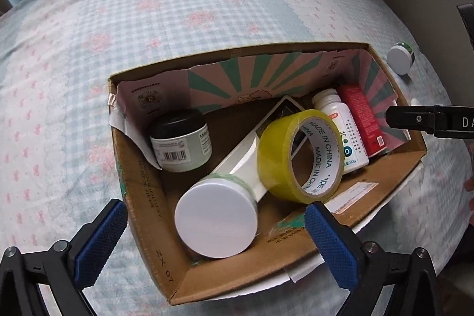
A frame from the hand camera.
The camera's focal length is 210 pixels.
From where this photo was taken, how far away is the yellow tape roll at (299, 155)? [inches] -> It's about 9.3in away.
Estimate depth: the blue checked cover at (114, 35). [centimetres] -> 27.7cm from the camera.
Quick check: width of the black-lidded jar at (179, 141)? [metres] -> Probably around 0.055m.
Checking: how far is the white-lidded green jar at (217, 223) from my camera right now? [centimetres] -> 15.9cm.
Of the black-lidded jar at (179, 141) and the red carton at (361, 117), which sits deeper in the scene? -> The red carton is further away.
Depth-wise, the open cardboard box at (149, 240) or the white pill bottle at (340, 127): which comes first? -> It looks like the open cardboard box is nearer.
